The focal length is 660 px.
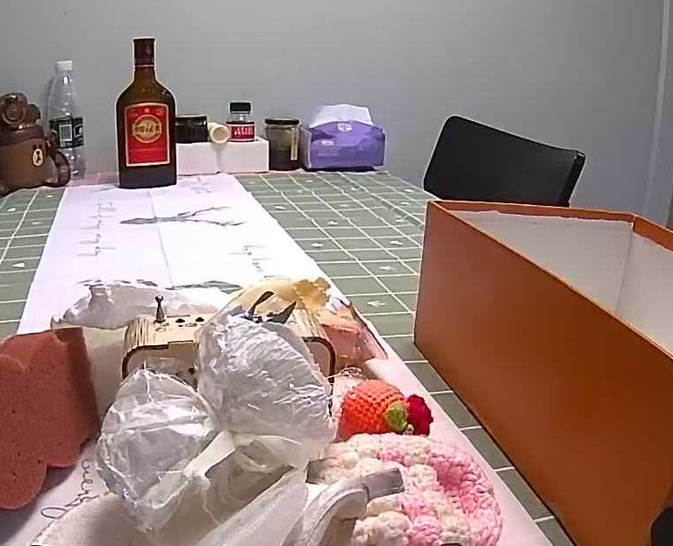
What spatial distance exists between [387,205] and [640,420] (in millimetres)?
744

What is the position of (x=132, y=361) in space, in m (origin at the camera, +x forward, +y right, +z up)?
(0.328, -0.106, -0.045)

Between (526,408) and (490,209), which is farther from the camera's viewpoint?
(490,209)

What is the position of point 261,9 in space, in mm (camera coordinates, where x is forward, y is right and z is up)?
(1195, -127, 516)

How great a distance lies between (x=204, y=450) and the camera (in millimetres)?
265

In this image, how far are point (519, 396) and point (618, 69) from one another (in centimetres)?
139.6

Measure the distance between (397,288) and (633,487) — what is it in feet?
1.296

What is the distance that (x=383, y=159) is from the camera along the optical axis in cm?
127.0

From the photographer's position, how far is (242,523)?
22.1 cm

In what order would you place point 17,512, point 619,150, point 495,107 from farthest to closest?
point 619,150 → point 495,107 → point 17,512

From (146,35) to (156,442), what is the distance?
1.055 meters

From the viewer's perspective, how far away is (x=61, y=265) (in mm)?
675

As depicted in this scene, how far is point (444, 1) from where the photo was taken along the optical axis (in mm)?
1304

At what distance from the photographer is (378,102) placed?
1.324m

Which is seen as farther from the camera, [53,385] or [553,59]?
[553,59]

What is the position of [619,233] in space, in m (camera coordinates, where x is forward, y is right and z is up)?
(0.556, 0.256, 0.044)

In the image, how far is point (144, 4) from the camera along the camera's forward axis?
1.121 meters

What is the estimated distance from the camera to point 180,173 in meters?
1.155

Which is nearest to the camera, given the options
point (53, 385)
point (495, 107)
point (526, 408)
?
point (53, 385)

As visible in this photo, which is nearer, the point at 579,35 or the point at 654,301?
the point at 654,301

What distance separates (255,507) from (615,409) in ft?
0.576

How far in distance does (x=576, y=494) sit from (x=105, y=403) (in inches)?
10.81

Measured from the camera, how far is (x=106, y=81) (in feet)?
3.736
